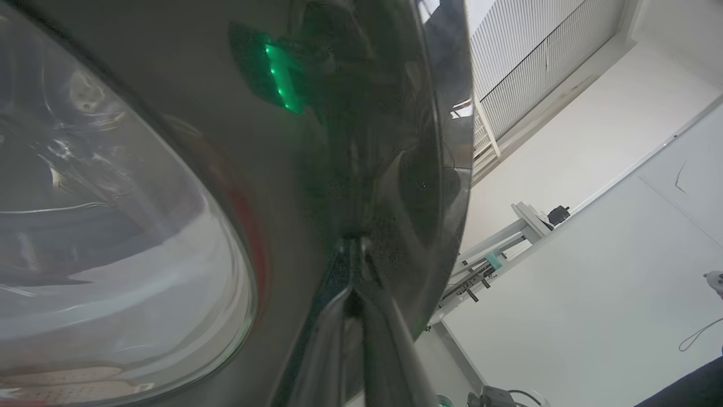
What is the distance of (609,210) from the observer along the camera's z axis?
118.3cm
